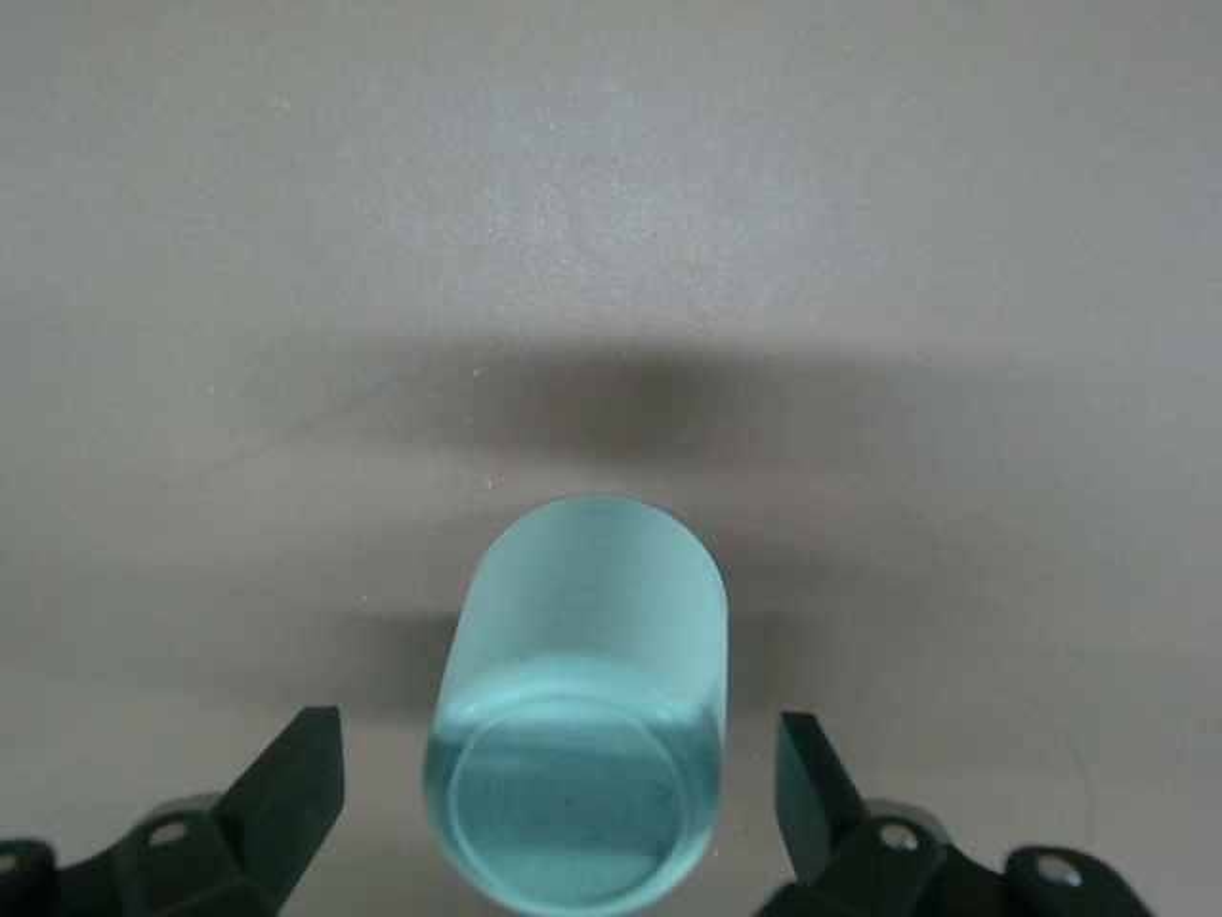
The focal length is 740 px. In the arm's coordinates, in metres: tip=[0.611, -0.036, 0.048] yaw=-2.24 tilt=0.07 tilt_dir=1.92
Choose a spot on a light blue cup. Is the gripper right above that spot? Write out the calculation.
Light blue cup: at (575, 744)
Where the gripper would land: (567, 730)
Error right in the picture ~ 0.004 m
Error up in the picture ~ 0.014 m
Picture right, in the arm's axes = (cos(yaw), sin(yaw)) = (cos(-2.24), sin(-2.24)) = (-0.620, -0.784)
Picture up, in the arm's axes = (-sin(yaw), cos(yaw)) = (0.784, -0.620)
Move = error right * picture right + error up * picture up = 0.004 * (-0.620, -0.784) + 0.014 * (0.784, -0.620) = (0.008, -0.012) m
New position = tip + move = (0.611, -0.036) + (0.008, -0.012) = (0.619, -0.048) m
Length of the move = sqrt(0.008**2 + (-0.012)**2) = 0.014 m
Lined up (within 0.02 m)? 0.014 < 0.02, so yes
